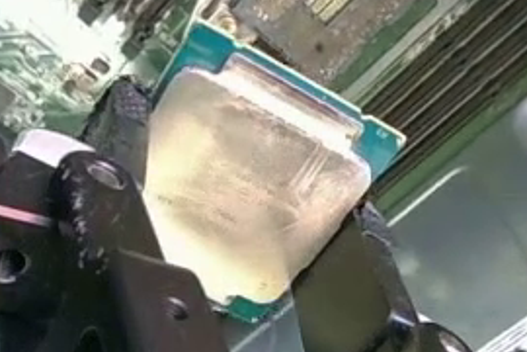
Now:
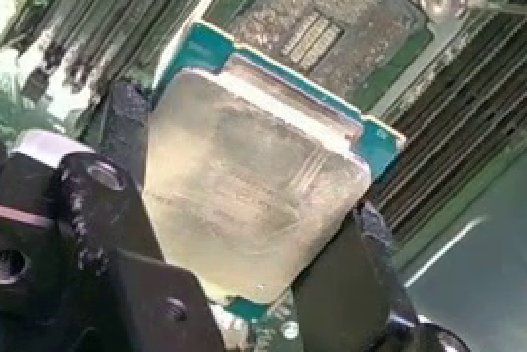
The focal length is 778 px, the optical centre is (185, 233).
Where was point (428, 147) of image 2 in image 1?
[422, 101]
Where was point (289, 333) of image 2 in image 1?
hidden
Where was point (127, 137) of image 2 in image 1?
on the gripper
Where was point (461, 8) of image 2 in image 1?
out of view
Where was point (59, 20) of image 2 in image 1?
out of view
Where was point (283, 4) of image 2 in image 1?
out of view
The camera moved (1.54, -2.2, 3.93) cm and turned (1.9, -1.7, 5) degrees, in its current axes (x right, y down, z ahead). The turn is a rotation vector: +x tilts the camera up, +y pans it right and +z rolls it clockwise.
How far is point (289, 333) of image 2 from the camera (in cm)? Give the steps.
In image 1: hidden, so can't triangulate
Estimated depth ~ 32.4 cm
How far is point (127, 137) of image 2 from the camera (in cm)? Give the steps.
In image 1: it moves with the camera, so can't triangulate
Estimated depth ~ 13.2 cm
